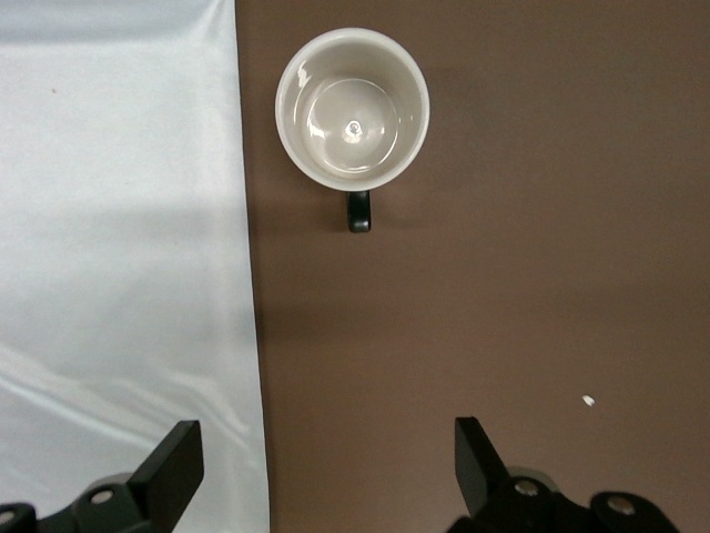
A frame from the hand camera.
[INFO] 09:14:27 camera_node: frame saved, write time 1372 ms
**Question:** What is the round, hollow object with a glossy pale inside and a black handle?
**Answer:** It is a mug.

**Question:** If I'm looking through this camera, how far away is the spot at 567,261?
**Answer:** 14.2 inches

**Question:** What is the distance between the cloth near 112,278 and the spot at 417,249, measured point to point?
**Answer:** 9.8 inches

**Question:** Please tell me the depth of the spot at 476,181 as seen from the camera.
**Answer:** 13.7 inches

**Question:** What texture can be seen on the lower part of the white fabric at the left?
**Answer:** Soft wrinkles and folds

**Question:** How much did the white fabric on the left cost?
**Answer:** The photo can't tell us what the fabric cost.

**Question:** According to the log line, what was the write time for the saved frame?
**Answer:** 1372 ms

